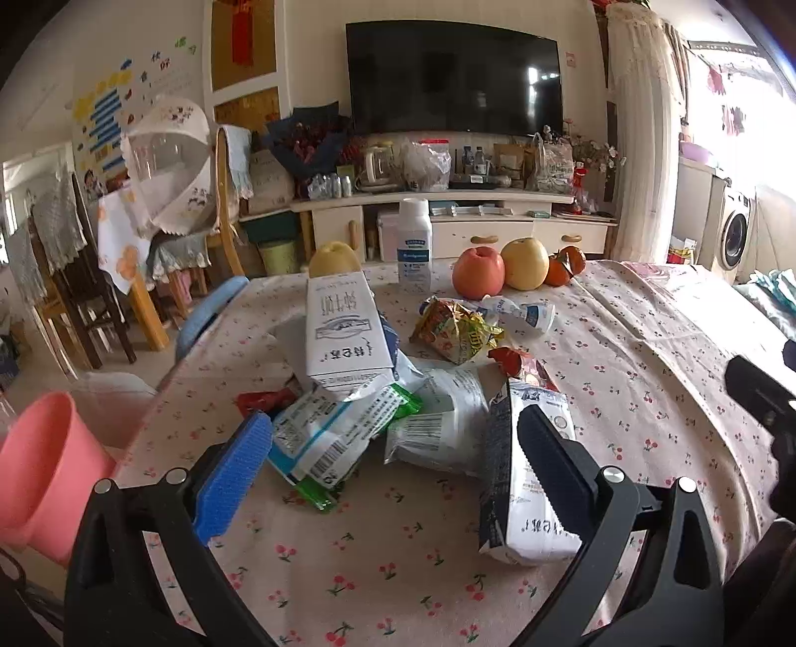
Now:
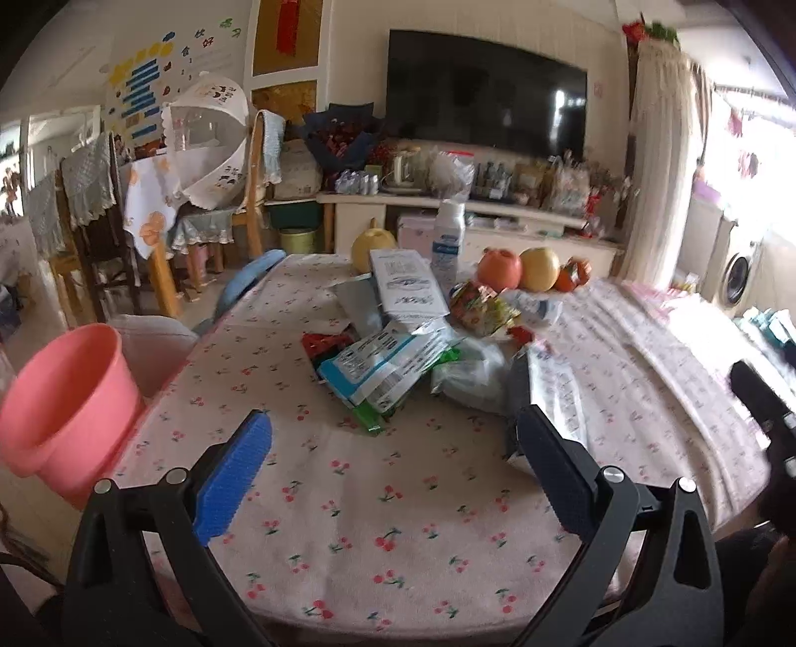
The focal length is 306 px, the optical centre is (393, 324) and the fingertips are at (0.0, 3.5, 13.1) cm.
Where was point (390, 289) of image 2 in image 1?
[318, 340]
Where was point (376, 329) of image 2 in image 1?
[310, 390]
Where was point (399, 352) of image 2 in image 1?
[338, 418]
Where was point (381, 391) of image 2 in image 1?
[323, 466]
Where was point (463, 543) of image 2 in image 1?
[426, 639]
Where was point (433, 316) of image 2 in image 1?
[373, 372]
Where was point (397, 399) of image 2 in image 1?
[343, 473]
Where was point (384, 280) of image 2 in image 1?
[314, 326]
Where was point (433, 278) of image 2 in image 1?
[375, 315]
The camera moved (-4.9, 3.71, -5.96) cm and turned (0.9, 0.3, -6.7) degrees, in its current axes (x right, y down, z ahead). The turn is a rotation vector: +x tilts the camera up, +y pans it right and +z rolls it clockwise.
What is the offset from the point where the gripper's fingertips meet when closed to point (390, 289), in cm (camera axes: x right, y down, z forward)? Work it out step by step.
Match in image 1: (318, 340)
Lens distortion: small
Without the rotation = (318, 340) rotated by (-0.9, -0.3, 6.7) degrees = (315, 336)
Disparity in x = 315 - 390 = -75 px
Pixels from centre = 315 - 393 = -78 px
Depth = (focal length * move right - pixels from centre * move ahead) / disparity = (306 * (-4.9) - (-78) * (-5.96)) / (-75) = (-1499.4 - 464.88) / (-75) = -1964.28 / (-75) = 26.2 cm
Right of the camera = (x - centre x) * depth / focal length = (390 - 393) * 26.2 / 306 = -0.3 cm
Down from the camera = (y - centre y) * depth / focal length = (289 - 324) * 26.2 / 306 = -3.0 cm
Offset = (right, down, depth) - fingertips = (-0.3, -3.0, 26.2) - (0.0, 3.5, 13.1) = (-0.3, -6.5, 13.1) cm
Between the fingers? no
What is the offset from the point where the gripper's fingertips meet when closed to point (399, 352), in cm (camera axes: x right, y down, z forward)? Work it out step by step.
Match in image 1: (338, 418)
Lens distortion: small
Without the rotation = (338, 418) rotated by (-0.9, -0.3, 6.7) degrees = (325, 416)
Disparity in x = 325 - 399 = -74 px
Pixels from centre = 325 - 393 = -68 px
Depth = (focal length * move right - pixels from centre * move ahead) / disparity = (306 * (-4.9) - (-68) * (-5.96)) / (-74) = (-1499.4 - 405.28) / (-74) = -1904.68 / (-74) = 25.7 cm
Right of the camera = (x - centre x) * depth / focal length = (399 - 393) * 25.7 / 306 = 0.5 cm
Down from the camera = (y - centre y) * depth / focal length = (352 - 324) * 25.7 / 306 = 2.4 cm
Offset = (right, down, depth) - fingertips = (0.5, 2.4, 25.7) - (0.0, 3.5, 13.1) = (0.5, -1.1, 12.6) cm
Between the fingers? no
